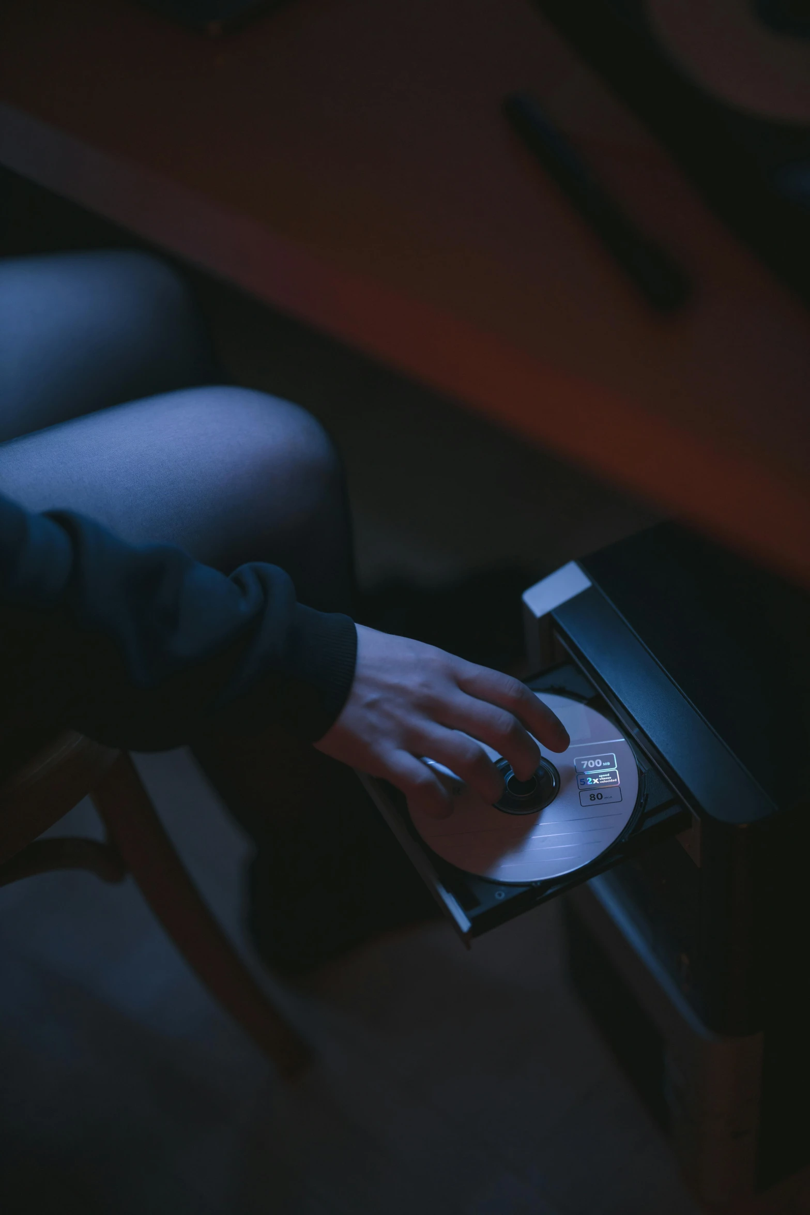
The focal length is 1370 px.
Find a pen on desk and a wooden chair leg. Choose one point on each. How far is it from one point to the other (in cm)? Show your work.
Pen on desk: at (599, 207), depth ≈ 69.5 cm
Wooden chair leg: at (189, 913), depth ≈ 96.3 cm
Offset across the image ≈ 48.7 cm
Depth offset = 96.3 - 69.5 = 26.8 cm
Distance = sqrt(offset across the image^2 + depth offset^2) = sqrt(48.7^2 + 26.8^2) = 55.6 cm
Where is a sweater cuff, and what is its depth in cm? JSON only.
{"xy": [321, 668], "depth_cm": 73.0}
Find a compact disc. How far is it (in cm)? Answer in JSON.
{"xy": [559, 821], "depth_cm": 74.1}
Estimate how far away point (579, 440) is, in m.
0.65
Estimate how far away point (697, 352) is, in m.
0.64
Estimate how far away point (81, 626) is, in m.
0.69
